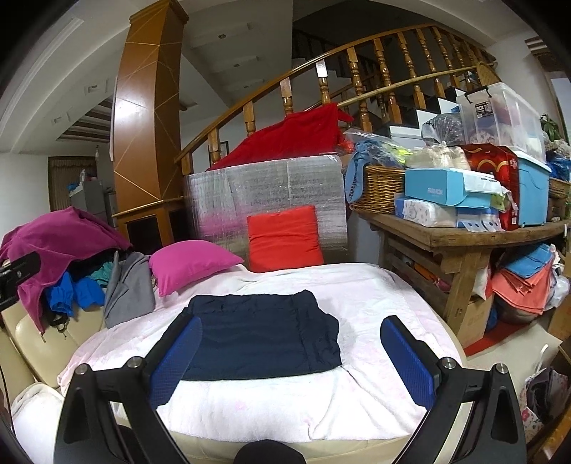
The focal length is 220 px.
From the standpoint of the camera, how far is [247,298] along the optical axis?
0.682 m

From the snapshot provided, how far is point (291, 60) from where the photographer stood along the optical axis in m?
2.282

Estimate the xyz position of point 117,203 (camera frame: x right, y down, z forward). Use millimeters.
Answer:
(-1054, -284, 1026)

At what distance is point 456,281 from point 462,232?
213mm

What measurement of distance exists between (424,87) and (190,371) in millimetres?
2111

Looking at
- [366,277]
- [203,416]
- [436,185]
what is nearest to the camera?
[203,416]

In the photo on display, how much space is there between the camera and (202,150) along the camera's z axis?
49.06 inches

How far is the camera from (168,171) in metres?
1.135

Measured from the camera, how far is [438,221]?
1.963ft

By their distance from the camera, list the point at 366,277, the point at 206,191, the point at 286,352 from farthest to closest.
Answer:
the point at 206,191, the point at 366,277, the point at 286,352

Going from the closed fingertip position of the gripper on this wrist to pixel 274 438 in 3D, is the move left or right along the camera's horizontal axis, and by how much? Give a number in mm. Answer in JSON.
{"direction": "left", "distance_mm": 33}

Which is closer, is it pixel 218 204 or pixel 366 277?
pixel 366 277

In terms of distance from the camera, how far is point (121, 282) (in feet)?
2.670

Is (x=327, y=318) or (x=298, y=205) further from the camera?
(x=298, y=205)

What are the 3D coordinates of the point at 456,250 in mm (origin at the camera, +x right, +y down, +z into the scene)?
(557, -2, 596)

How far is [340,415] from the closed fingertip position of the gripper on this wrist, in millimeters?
373

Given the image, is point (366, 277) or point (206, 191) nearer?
point (366, 277)

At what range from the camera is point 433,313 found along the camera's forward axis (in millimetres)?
623

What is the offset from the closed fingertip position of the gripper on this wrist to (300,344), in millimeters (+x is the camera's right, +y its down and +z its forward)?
(21, 186, 365)

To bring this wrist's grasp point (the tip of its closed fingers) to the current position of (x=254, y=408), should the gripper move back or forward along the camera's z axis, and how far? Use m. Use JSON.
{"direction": "forward", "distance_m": 0.243}

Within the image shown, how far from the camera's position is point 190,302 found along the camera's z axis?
678 millimetres

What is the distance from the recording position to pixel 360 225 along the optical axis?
139.3cm

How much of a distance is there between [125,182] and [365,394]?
4.834 ft

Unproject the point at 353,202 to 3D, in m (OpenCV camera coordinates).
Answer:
(0.278, -0.216, 0.948)

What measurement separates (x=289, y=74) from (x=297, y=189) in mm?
784

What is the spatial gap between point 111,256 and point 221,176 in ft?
2.518

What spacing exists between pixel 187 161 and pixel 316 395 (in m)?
1.406
